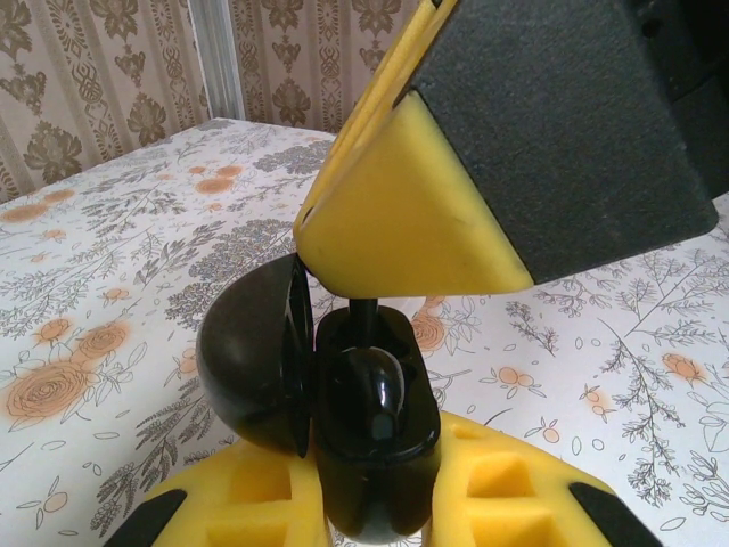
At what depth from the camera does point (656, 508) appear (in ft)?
0.64

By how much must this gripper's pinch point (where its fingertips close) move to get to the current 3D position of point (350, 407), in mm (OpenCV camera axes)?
(-5, -14, -27)

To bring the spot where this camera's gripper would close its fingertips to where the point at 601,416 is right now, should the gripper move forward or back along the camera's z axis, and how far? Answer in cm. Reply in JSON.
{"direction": "forward", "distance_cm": 14.4}

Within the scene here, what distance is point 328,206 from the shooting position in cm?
7.5

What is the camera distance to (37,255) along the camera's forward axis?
1.209 ft

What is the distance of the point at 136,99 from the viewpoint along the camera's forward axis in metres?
0.59

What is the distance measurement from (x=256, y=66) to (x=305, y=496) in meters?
0.73

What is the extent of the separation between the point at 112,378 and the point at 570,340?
28.3 centimetres

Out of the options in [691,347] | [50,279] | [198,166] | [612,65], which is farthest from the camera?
[198,166]

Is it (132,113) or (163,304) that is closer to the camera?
(163,304)

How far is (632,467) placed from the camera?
0.21 metres

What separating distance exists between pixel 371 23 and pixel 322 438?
0.63 m

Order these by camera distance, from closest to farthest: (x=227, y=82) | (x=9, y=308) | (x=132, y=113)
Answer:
(x=9, y=308), (x=132, y=113), (x=227, y=82)

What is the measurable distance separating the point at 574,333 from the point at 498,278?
9.98 inches

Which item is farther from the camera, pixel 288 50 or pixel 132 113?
pixel 288 50

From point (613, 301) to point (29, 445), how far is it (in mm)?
368

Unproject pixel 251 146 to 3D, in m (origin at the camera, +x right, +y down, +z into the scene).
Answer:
(-0.156, -0.170, 0.589)

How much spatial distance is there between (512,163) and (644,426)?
0.757 ft

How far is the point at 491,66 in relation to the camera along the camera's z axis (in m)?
0.06

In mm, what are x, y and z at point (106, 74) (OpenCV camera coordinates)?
(-323, -246, 541)

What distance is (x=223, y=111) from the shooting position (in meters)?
0.72

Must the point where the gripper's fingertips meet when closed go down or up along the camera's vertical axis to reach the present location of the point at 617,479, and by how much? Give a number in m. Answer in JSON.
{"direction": "down", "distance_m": 0.063}

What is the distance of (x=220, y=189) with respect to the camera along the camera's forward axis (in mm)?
476

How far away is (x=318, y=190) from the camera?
0.10 m

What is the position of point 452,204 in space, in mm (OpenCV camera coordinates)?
(12, -10, 65)

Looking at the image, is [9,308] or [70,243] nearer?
[9,308]

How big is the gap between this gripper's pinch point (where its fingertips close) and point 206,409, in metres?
0.18
